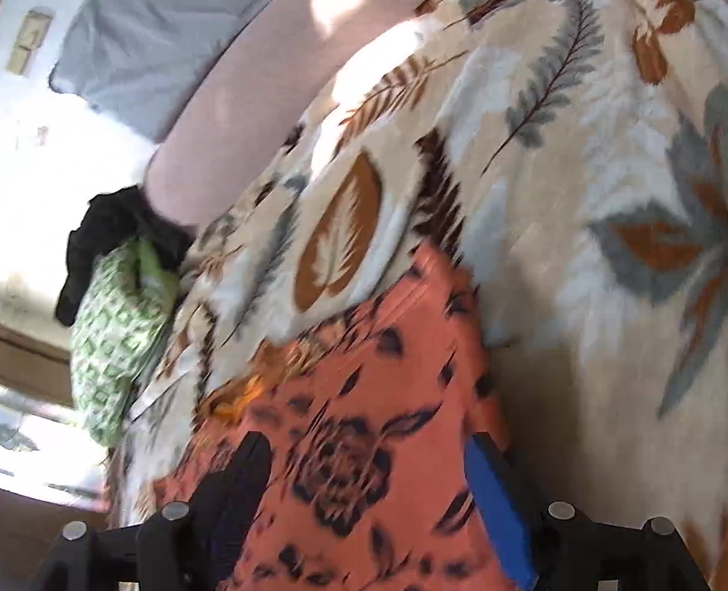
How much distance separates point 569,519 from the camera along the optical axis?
6.4 cm

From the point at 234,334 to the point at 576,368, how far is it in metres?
0.406

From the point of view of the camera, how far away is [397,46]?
415 millimetres

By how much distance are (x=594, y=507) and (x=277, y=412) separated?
0.761 ft

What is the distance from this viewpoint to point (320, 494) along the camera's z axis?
8.08 inches

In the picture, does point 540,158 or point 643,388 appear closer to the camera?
point 643,388

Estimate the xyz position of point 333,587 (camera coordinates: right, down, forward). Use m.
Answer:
(-0.019, 0.172, 0.170)

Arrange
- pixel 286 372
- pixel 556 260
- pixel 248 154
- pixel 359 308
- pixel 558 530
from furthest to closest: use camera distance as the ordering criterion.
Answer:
pixel 248 154 → pixel 286 372 → pixel 359 308 → pixel 556 260 → pixel 558 530

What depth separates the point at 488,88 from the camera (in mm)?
281

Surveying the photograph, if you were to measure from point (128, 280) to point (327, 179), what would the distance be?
1.542 ft

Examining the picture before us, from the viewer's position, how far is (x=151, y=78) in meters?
0.536

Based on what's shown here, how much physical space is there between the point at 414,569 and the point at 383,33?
0.584 m

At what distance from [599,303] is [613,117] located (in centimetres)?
13.7

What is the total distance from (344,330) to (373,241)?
8.8 cm

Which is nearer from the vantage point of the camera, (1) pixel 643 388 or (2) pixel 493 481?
(2) pixel 493 481

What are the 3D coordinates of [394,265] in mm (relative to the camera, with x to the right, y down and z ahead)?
(24, -24, 292)

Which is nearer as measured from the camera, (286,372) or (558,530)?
(558,530)

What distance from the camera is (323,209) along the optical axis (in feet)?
1.336

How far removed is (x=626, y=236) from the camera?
0.159 metres

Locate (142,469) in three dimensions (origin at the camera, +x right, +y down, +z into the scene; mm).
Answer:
(-452, 337, 591)

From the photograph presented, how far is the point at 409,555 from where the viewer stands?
153 millimetres

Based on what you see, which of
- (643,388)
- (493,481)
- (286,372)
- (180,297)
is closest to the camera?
(493,481)

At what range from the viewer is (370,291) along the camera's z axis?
0.296 metres
